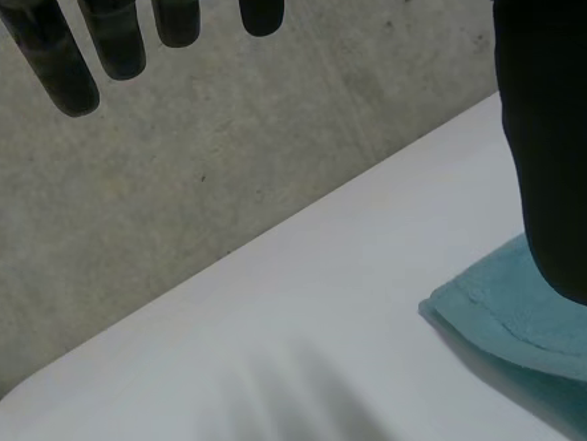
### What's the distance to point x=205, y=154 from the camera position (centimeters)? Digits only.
64.3

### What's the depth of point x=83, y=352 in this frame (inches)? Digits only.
24.0

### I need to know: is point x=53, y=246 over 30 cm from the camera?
Yes.

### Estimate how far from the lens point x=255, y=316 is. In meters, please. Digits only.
0.503

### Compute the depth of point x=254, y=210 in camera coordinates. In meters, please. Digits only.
0.672

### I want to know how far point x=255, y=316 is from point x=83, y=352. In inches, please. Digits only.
9.8

